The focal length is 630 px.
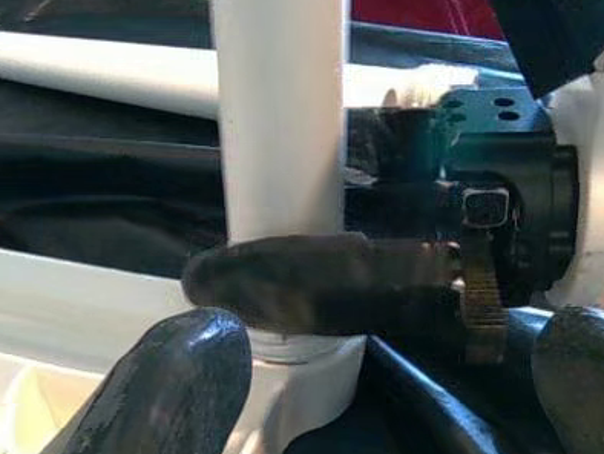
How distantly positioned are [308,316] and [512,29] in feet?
0.28

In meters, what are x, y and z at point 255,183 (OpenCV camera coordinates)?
(-0.013, -0.012, 0.174)

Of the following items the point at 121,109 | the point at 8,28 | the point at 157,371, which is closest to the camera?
the point at 157,371

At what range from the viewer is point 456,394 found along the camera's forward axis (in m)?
0.20

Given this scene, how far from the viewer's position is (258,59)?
160mm

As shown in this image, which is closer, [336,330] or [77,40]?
[336,330]

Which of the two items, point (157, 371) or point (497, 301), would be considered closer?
point (157, 371)

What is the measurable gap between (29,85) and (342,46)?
37.5 centimetres

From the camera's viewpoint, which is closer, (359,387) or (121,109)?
(359,387)

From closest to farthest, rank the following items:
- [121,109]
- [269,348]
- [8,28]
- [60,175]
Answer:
[269,348] → [60,175] → [121,109] → [8,28]

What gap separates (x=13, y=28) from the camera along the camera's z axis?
586 mm

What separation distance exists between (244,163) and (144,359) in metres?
0.10

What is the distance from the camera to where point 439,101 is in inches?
7.14

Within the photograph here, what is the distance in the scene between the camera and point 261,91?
16.3 centimetres

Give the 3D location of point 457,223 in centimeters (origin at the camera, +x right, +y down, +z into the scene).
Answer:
(4.1, -0.1, 16.4)

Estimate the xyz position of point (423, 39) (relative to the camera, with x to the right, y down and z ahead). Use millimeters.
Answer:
(105, -160, 543)

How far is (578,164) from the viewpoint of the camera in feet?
0.51

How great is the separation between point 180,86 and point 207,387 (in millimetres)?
358

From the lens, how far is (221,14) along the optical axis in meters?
0.16

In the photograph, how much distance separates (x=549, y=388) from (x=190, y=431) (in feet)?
0.19

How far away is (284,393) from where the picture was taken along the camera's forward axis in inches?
7.31

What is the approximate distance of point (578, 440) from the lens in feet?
0.28

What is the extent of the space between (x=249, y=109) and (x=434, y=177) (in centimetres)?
5.5
